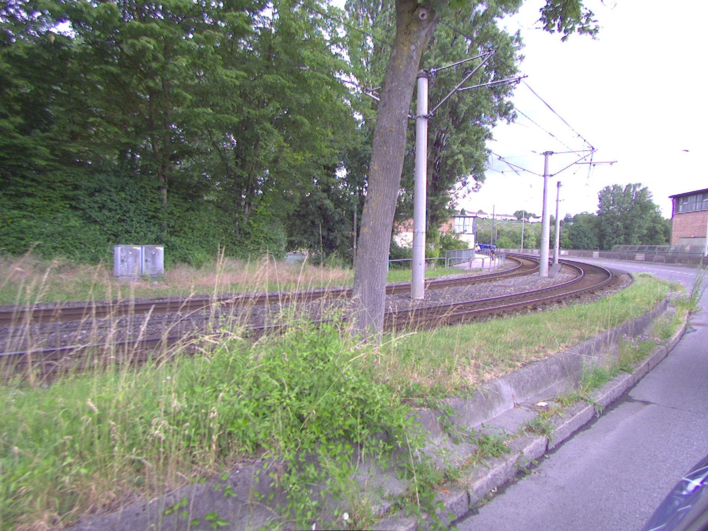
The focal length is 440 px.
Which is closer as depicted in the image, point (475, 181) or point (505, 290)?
point (505, 290)

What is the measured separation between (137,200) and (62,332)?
10.3 metres

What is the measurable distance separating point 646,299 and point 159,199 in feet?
54.1

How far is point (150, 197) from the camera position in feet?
53.8

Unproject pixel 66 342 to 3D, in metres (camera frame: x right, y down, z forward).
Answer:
(-4.38, 1.13, 6.59)

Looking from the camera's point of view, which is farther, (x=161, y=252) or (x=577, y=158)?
(x=577, y=158)

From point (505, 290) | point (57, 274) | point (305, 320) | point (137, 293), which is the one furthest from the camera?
point (505, 290)

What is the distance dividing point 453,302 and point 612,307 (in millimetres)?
3880

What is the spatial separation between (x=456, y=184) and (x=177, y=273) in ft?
68.1

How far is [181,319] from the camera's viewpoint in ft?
27.1

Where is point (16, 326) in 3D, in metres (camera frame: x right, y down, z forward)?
(-5.60, 0.98, 7.16)

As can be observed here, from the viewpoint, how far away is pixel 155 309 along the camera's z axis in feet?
31.2

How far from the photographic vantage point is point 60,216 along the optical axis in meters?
14.4

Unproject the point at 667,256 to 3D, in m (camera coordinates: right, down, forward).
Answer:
(32.09, -0.87, 45.89)

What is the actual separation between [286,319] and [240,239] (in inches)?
446

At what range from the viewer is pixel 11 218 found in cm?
1356

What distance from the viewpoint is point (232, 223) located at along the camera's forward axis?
19.3 m

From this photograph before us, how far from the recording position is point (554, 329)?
6467mm

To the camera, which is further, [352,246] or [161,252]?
[352,246]

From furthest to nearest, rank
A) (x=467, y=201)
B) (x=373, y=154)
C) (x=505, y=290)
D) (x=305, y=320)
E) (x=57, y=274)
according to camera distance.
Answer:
(x=467, y=201)
(x=505, y=290)
(x=57, y=274)
(x=305, y=320)
(x=373, y=154)

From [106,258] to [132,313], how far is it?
8108mm

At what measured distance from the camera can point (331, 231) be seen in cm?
3215

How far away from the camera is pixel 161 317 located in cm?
838
